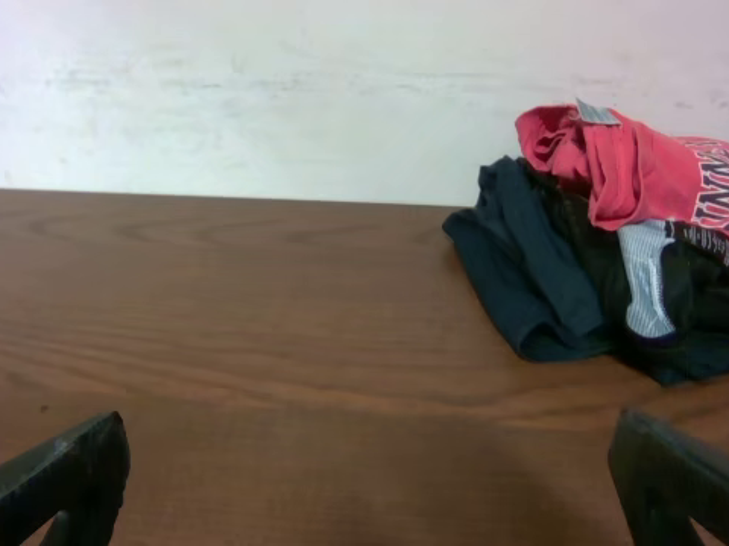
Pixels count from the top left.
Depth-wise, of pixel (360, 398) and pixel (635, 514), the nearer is pixel (635, 514).
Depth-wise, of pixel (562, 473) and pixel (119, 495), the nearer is pixel (119, 495).
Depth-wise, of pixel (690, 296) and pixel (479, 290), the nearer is pixel (690, 296).
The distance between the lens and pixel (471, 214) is 49.3 cm.
